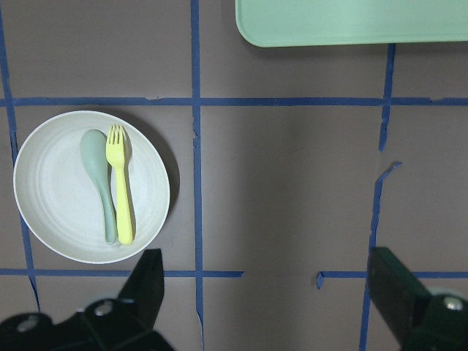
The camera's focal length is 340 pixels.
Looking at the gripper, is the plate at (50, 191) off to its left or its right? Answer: left
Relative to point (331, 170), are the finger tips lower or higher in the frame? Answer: lower
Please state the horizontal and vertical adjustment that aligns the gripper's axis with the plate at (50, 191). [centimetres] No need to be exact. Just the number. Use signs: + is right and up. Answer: -27, -4
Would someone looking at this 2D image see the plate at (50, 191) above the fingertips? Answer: yes
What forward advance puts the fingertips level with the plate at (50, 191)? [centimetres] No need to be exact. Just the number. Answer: 28
